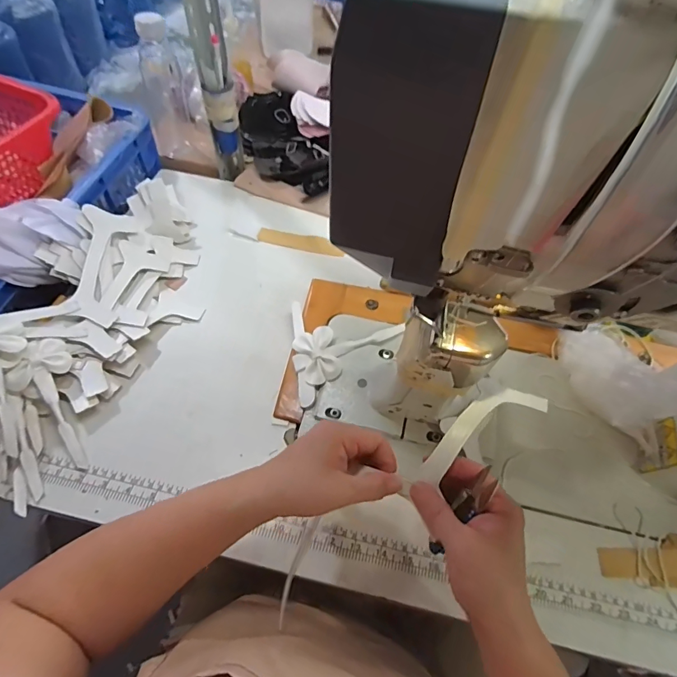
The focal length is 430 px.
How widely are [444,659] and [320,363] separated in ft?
1.232

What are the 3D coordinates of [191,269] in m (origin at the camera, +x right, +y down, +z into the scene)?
(-0.204, -0.096, 0.604)

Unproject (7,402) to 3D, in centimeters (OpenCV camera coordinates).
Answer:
(-33.0, 6.4, 43.3)

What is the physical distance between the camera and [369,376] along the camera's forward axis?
501mm

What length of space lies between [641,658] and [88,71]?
2.607 m

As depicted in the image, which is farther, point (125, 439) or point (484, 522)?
point (125, 439)

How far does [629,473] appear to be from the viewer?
46.7cm

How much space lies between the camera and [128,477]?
0.443 m

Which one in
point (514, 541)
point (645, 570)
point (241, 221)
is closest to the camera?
point (514, 541)

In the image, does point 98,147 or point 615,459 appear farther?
point 98,147

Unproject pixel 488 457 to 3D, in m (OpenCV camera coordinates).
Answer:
(0.162, 0.128, 0.467)

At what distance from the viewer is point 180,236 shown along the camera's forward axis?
618 millimetres

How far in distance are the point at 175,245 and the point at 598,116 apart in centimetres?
57.5

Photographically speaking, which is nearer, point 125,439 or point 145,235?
point 125,439

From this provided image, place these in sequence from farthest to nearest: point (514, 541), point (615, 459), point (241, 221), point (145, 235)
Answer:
point (241, 221) → point (145, 235) → point (615, 459) → point (514, 541)

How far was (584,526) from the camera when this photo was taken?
1.434 feet

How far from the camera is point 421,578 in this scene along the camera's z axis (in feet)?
1.339

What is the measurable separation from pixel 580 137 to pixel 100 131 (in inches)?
27.51

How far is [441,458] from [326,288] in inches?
11.46

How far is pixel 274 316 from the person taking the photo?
1.843ft

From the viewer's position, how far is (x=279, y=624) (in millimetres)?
354

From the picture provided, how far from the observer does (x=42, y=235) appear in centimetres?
51.7

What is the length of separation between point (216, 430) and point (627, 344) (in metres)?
0.500
